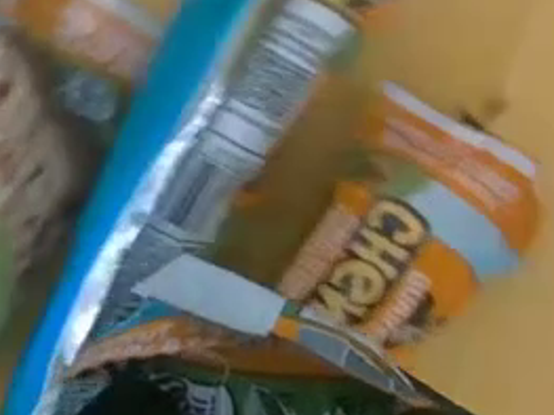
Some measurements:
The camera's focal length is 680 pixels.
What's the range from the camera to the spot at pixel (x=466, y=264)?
4.7 inches
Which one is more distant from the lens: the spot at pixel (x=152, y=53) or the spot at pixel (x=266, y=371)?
The spot at pixel (x=152, y=53)
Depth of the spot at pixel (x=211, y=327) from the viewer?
3.6 inches
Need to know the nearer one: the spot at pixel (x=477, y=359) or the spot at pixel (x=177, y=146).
The spot at pixel (x=177, y=146)
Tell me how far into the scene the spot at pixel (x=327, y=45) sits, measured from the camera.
4.5 inches
